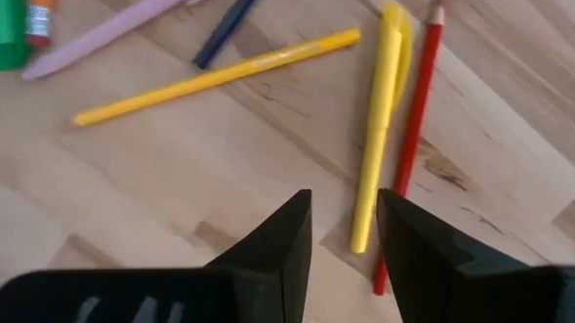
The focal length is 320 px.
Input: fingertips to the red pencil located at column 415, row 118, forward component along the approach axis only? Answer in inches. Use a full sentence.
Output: The along-axis distance from the fingertips to the red pencil located at column 415, row 118 works out to 2.9 in.
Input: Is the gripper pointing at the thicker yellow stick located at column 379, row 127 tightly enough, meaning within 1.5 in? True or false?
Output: true
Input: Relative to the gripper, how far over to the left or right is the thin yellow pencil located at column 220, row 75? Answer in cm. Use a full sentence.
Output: The lateral move that lines the hand up with the thin yellow pencil located at column 220, row 75 is 6.2 cm to the left.
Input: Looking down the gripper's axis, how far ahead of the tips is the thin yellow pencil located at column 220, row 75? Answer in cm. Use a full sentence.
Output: The approach depth from the fingertips to the thin yellow pencil located at column 220, row 75 is about 7.4 cm.
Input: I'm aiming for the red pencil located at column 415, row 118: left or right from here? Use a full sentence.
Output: With the gripper as reference, the red pencil located at column 415, row 118 sits to the right.
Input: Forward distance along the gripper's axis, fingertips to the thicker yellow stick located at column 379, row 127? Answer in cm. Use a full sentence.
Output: The forward distance from the fingertips along the gripper's axis to the thicker yellow stick located at column 379, row 127 is 6.6 cm.
